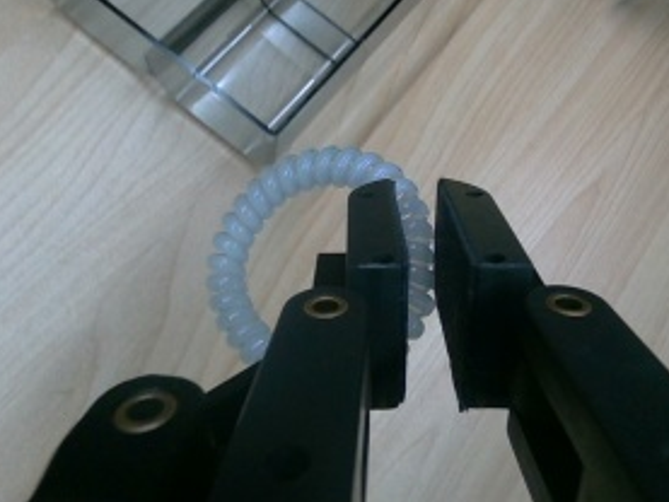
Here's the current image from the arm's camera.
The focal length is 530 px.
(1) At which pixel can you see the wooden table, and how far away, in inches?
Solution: (617, 165), 10 inches
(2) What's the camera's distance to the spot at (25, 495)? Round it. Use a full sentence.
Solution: The spot at (25, 495) is at a depth of 8 inches.
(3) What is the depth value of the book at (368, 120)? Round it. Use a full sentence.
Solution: I can't find the book in this picture.
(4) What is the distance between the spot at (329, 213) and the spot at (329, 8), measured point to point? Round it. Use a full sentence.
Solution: The segment joining the spot at (329, 213) and the spot at (329, 8) has a length of 4 inches.
